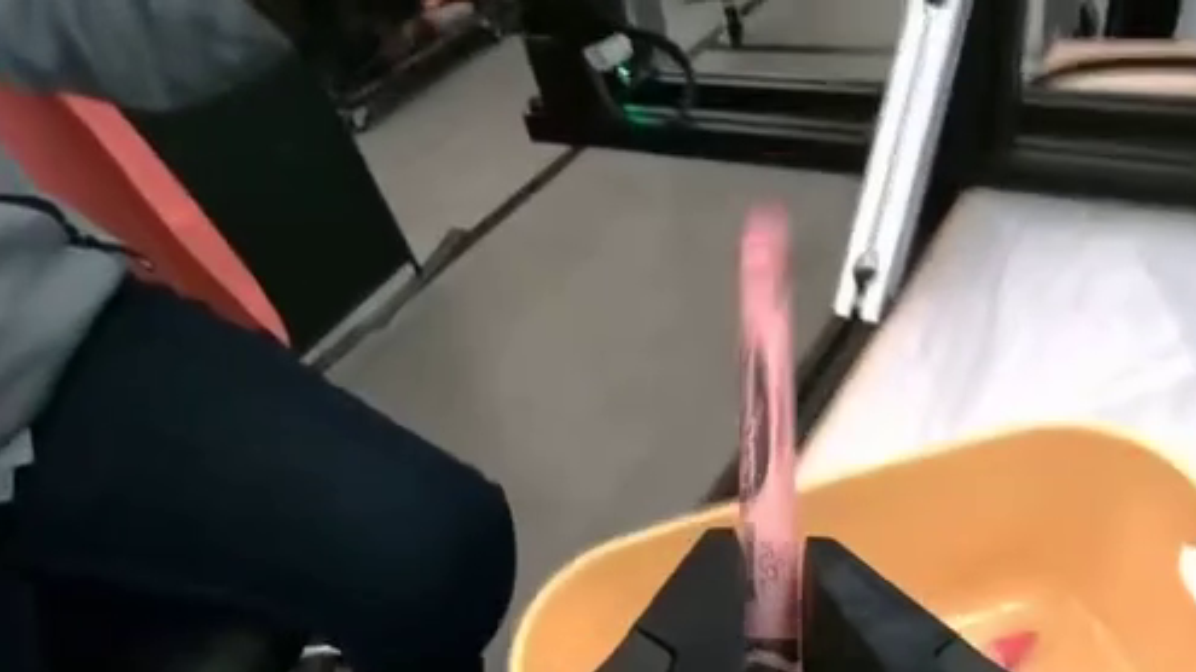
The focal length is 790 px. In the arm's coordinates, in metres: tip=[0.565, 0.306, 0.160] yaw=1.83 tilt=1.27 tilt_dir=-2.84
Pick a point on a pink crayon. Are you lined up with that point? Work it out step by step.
Pink crayon: at (762, 436)
Going straight down, the gripper lands at: (772, 571)
Error right in the picture ≈ 0.001 m
Error up in the picture ≈ 0.011 m
Picture right, in the arm's axes = (cos(yaw), sin(yaw)) = (cos(1.83), sin(1.83)) = (-0.256, 0.967)
Picture up, in the arm's axes = (-sin(yaw), cos(yaw)) = (-0.967, -0.256)
Move = error right × picture right + error up × picture up = 0.001 × (-0.256, 0.967) + 0.011 × (-0.967, -0.256) = (-0.011, -0.002) m
Target = tip + move = (0.565, 0.306) + (-0.011, -0.002) = (0.554, 0.304) m
Length of the move = √((-0.011)² + (-0.002)²) = 0.011 m
Lined up (within 0.02 m)? 0.011 < 0.02, so yes
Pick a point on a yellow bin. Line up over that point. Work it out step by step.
Yellow bin: at (1054, 523)
Going straight down, the gripper lands at: (772, 571)
Error right in the picture ≈ 0.069 m
Error up in the picture ≈ 0.066 m
Picture right, in the arm's axes = (cos(yaw), sin(yaw)) = (cos(1.83), sin(1.83)) = (-0.256, 0.967)
Picture up, in the arm's axes = (-sin(yaw), cos(yaw)) = (-0.967, -0.256)
Move = error right × picture right + error up × picture up = 0.069 × (-0.256, 0.967) + 0.066 × (-0.967, -0.256) = (-0.081, 0.050) m
Target = tip + move = (0.565, 0.306) + (-0.081, 0.050) = (0.484, 0.356) m
Length of the move = √((-0.081)² + 0.050²) = 0.095 m
Lined up before the move (within 0.02 m)? 0.095 ≥ 0.02, so no
